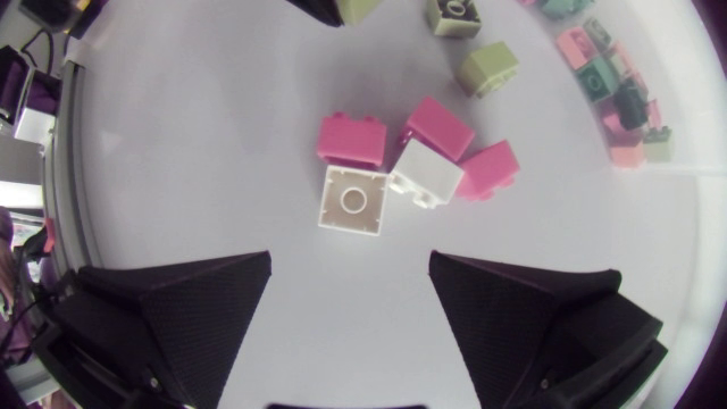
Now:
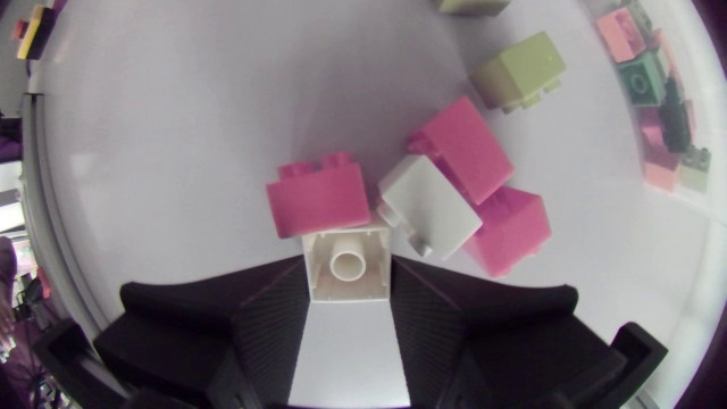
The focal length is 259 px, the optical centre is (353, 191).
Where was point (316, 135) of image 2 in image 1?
[348, 107]
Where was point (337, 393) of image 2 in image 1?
[342, 352]
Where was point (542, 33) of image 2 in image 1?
[501, 42]
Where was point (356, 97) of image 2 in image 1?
[377, 85]
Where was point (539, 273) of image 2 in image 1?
[522, 230]
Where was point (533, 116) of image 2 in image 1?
[503, 105]
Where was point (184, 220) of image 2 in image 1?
[229, 167]
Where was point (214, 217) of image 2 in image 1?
[258, 164]
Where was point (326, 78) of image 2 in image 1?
[357, 72]
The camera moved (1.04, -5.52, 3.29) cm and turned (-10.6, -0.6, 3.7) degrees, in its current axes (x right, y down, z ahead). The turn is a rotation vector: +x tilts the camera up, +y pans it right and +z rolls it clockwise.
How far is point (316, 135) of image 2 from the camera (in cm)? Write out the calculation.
Same point in image 1: (348, 107)
Lens distortion: small
With the camera's turn undone = (348, 107) rotated by (10.6, 0.6, -3.7) degrees = (343, 51)
Shift in y = 51 - 135 = -84 px
Pixels from centre = 51 - 191 = -140 px
Depth = (focal length · move down - pixels from centre · move ahead) / shift = (259 · (-5.52) - (-140) · 3.29) / (-84) = (-1429.68 - (-460.6)) / (-84) = -969.08 / (-84) = 11.5 cm
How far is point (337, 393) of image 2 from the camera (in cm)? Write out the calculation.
Same point in image 1: (342, 352)
Lens distortion: too large to triangulate
Depth by eye ≈ 13.2 cm
